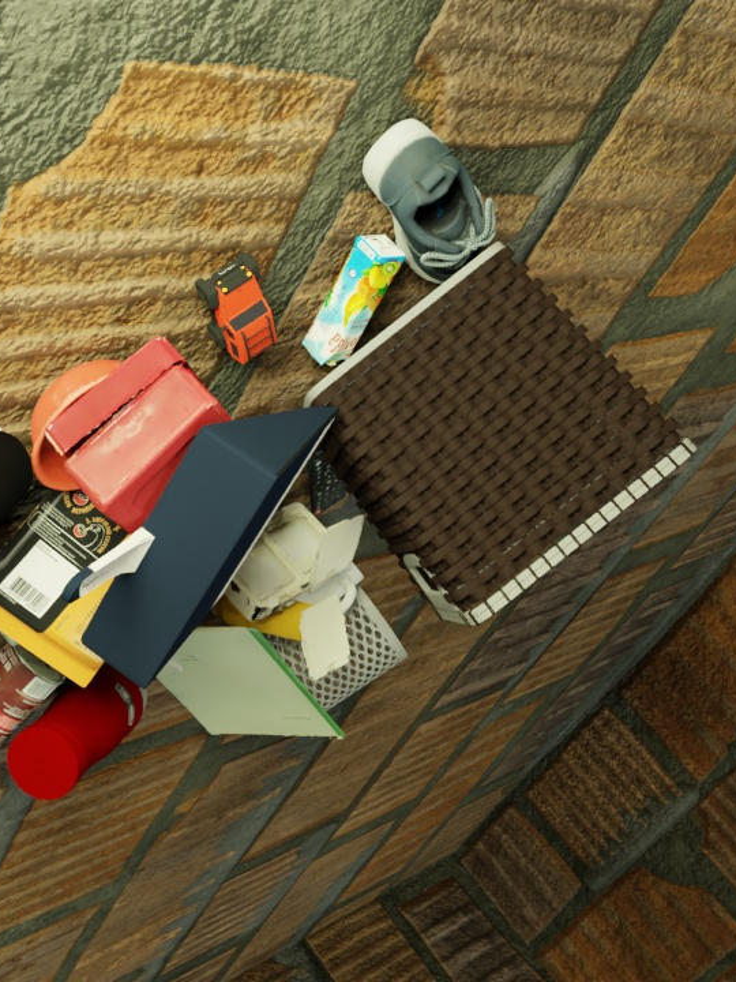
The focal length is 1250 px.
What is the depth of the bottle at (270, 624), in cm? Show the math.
Edges: (212, 609), (300, 622)
Physical span across the view ≈ 10.0 cm
Span in the image = √((300 − 212)² + (622 − 609)²) = 89 px
Depth = focal length × physical span ÷ span in the image = 1250 × 10.0 ÷ 89 = 140.4 cm
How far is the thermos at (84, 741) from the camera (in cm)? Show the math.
Edges: (17, 787), (130, 680)
Physical span across the view ≈ 16.4 cm
Span in the image = √((130 − 17)² + (787 − 680)²) = 156 px
Depth = focal length × physical span ÷ span in the image = 1250 × 16.4 ÷ 156 = 131.4 cm
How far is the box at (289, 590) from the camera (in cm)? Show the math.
Edges: (360, 515), (277, 636)
Physical span across the view ≈ 15.5 cm
Span in the image = √((360 − 277)² + (636 − 515)²) = 147 px
Depth = focal length × physical span ÷ span in the image = 1250 × 15.5 ÷ 147 = 131.8 cm
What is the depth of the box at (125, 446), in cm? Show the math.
Edges: (78, 488), (198, 377)
Physical span across the view ≈ 13.0 cm
Span in the image = √((198 − 78)² + (488 − 377)²) = 163 px
Depth = focal length × physical span ÷ span in the image = 1250 × 13.0 ÷ 163 = 99.7 cm
